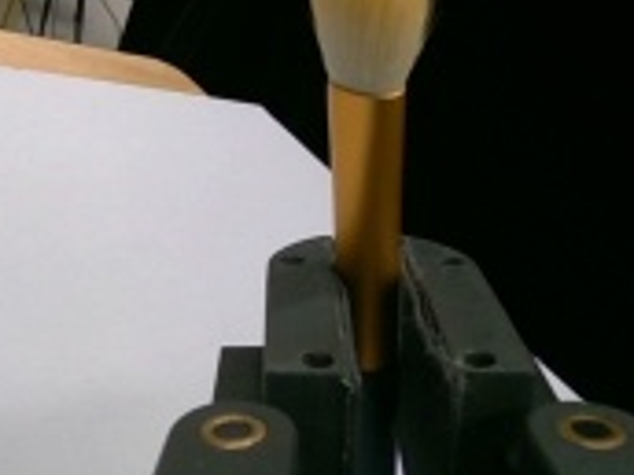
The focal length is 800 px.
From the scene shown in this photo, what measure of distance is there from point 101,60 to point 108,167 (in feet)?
0.666

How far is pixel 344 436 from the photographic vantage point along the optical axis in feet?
0.261

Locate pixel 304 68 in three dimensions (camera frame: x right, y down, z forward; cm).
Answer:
(-2.5, -30.1, 143.7)

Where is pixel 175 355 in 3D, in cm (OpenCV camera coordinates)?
(-5.4, 4.5, 29.9)

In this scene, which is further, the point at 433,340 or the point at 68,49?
the point at 68,49

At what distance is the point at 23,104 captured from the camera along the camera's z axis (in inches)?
16.09

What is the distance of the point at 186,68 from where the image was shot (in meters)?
1.493

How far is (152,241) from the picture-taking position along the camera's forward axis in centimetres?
36.1

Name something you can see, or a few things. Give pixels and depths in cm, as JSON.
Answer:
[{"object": "dark handle", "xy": [374, 473], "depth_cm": 10.4}]

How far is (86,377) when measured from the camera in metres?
0.266

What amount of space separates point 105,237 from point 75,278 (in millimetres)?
37

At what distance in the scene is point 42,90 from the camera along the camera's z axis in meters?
0.434

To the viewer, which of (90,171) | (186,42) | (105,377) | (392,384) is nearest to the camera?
(392,384)

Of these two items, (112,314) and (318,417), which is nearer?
(318,417)

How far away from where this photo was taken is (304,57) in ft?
4.706

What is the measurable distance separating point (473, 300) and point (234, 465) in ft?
0.127

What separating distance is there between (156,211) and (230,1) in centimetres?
113.9

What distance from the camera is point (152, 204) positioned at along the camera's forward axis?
15.32 inches
